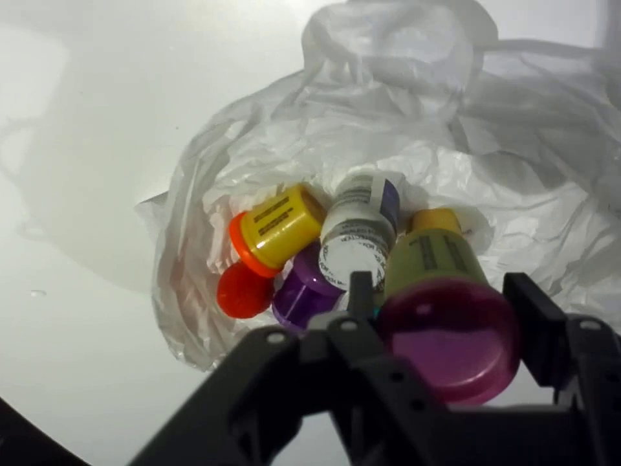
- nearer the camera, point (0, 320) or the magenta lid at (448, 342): The magenta lid at (448, 342).
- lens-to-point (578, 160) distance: 25cm.
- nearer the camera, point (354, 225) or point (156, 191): Point (354, 225).
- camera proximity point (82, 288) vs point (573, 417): Point (573, 417).
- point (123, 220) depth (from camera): 39cm.
